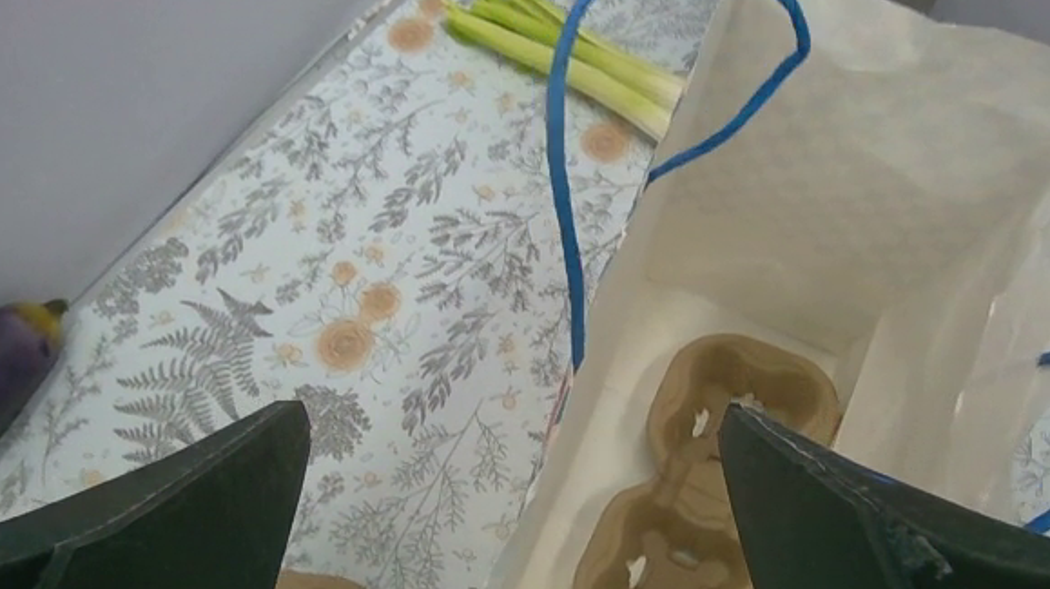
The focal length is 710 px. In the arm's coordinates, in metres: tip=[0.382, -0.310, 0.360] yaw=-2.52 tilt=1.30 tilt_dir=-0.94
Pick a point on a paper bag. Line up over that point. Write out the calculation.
Paper bag: pixel (894, 227)
Going straight down, the gripper lands at: (523, 577)
Gap right in the picture ≈ 0.197 m
Gap up in the picture ≈ 0.162 m
Picture right, in the arm's axes = (cos(yaw), sin(yaw)) = (cos(-2.52), sin(-2.52)) = (-0.813, -0.582)
Picture up, in the arm's axes = (-sin(yaw), cos(yaw)) = (0.582, -0.813)
Move = gap right * picture right + gap up * picture up = 0.197 * (-0.813, -0.582) + 0.162 * (0.582, -0.813) = (-0.066, -0.246) m
Goal = tip + move = (0.382, -0.310) + (-0.066, -0.246) = (0.316, -0.556) m
Distance to move = sqrt((-0.066)^2 + (-0.246)^2) = 0.255 m
Lined up to begin with (within 0.02 m)? 0.255 >= 0.02, so no
